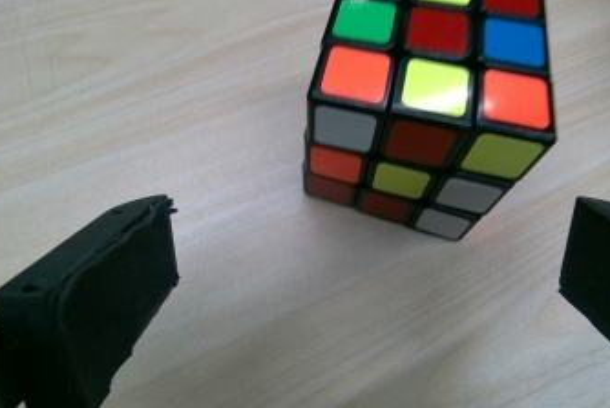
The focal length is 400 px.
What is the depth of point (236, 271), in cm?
12.9
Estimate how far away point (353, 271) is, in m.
0.13
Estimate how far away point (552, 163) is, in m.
0.15
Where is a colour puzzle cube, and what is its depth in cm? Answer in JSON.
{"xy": [430, 130], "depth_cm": 9.0}
